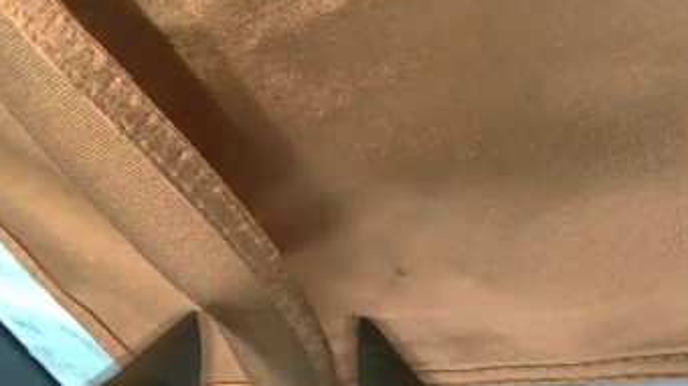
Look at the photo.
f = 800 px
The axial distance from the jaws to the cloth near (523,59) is 13 millimetres.
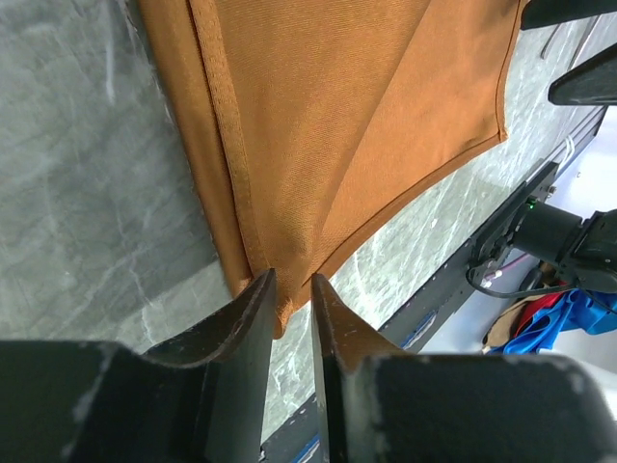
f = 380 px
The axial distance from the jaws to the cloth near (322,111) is 54 millimetres.
